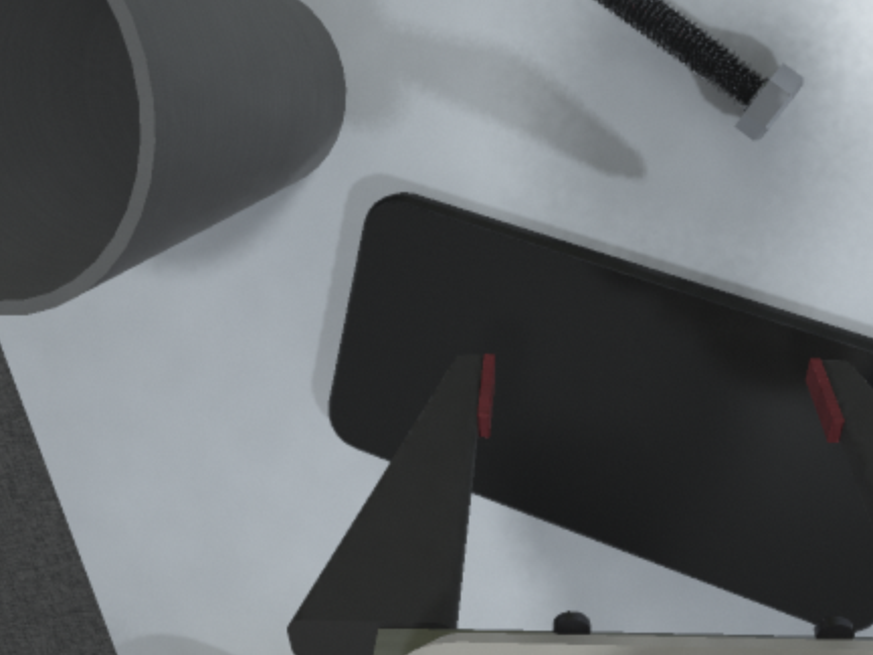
I need the approach-axis distance from the fingertips to the cup. Roughly is fine. Write numbers in words.
Answer:
Three inches.
Looking at the gripper, is the bolt off to its left or its right?
Answer:
Right.
For alignment with the cup, what lateral step should the arm take? Roughly is fine. Write numbers in words.
Answer:
Left six inches.
In a straight line, how far is the phone from the fingertips? Roughly is fine. Write numbers in words.
Answer:
Two inches.
